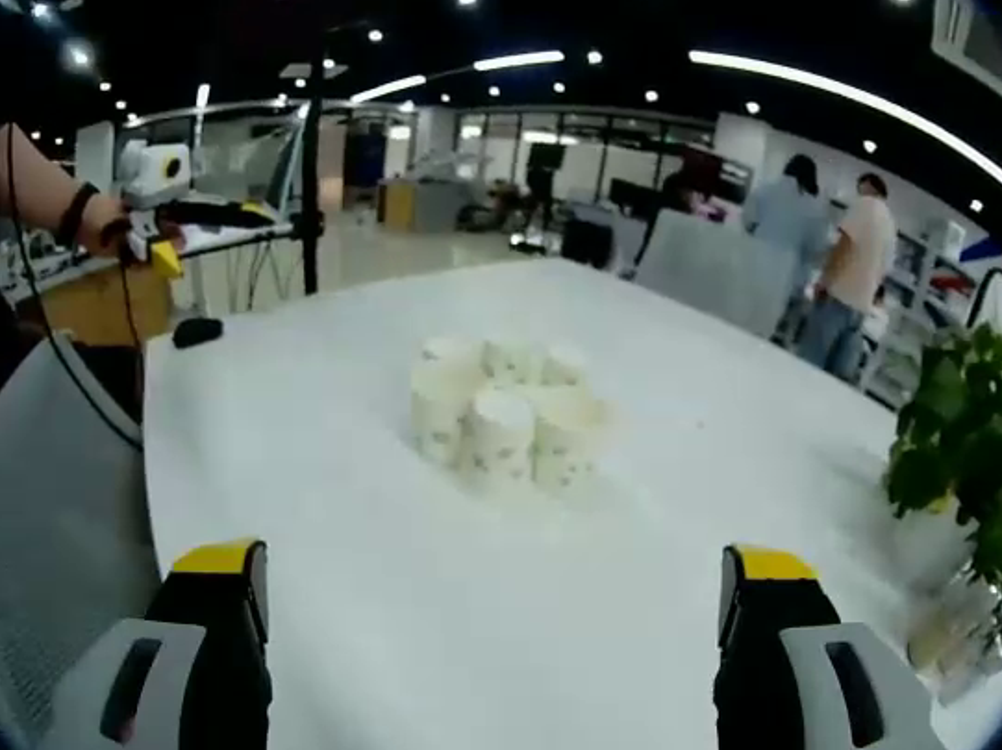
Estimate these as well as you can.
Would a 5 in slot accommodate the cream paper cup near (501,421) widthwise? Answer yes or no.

Yes.

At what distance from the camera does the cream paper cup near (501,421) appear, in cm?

Depth: 31.6 cm.

